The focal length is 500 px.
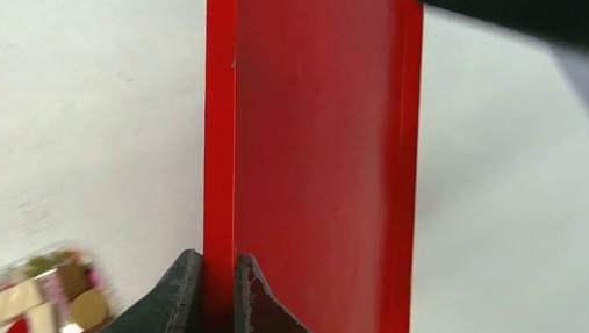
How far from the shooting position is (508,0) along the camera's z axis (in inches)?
5.40

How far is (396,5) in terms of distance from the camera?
303mm

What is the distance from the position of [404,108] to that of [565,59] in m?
0.340

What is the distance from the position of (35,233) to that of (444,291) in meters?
0.320

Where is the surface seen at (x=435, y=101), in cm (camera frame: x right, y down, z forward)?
(12.8, -5.9, 48.6)

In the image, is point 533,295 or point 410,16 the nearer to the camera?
point 410,16

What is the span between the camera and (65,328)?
300mm

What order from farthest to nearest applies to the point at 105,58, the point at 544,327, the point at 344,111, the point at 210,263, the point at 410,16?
the point at 544,327
the point at 105,58
the point at 410,16
the point at 344,111
the point at 210,263

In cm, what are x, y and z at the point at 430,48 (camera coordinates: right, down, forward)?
(12.8, -11.2, 50.8)

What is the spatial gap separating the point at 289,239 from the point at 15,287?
0.225 metres

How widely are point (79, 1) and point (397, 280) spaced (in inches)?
13.00

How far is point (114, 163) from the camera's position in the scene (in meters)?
0.369

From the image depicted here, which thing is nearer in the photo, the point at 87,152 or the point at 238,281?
the point at 238,281

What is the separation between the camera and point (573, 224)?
1.593 ft

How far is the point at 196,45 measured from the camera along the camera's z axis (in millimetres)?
426

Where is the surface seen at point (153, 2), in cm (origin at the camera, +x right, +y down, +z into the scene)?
(-12.0, -13.9, 42.9)

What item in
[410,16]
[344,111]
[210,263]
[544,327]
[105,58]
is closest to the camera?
[210,263]

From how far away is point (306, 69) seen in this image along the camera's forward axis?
19.4 centimetres

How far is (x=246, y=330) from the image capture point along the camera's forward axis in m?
0.086

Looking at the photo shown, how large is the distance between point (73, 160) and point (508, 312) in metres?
0.371

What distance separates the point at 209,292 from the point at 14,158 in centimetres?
29.5

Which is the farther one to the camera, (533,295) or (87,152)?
(533,295)

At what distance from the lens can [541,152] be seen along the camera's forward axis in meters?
0.505
